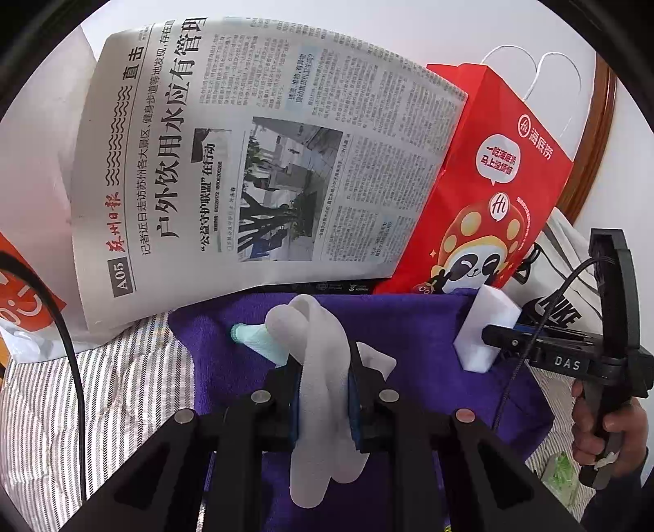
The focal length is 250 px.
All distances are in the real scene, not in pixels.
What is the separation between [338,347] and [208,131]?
145 millimetres

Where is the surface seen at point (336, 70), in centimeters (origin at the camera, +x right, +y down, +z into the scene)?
(0.9, -13.5, 11.7)

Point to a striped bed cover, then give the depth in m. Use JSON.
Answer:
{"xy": [135, 368], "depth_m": 0.157}

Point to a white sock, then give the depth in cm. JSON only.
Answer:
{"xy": [323, 368], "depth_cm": 9.8}

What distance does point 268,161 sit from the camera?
148mm

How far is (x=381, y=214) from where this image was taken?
0.198 m

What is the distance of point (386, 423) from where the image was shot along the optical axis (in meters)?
0.072

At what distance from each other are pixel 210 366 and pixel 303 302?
8.2 cm

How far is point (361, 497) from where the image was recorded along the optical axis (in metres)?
0.129

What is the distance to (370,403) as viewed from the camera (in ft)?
0.253

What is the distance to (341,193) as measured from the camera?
17.7 centimetres

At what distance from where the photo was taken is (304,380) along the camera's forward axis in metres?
0.093

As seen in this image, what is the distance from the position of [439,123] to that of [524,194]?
0.161 m

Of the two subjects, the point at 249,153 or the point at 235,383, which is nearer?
the point at 249,153

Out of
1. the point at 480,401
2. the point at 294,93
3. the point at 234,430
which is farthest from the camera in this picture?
the point at 480,401

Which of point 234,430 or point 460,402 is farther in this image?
point 460,402

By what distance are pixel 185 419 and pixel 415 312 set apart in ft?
0.797

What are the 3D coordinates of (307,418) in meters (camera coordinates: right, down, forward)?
(-0.006, 0.051, 0.086)

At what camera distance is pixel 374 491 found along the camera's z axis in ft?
0.438
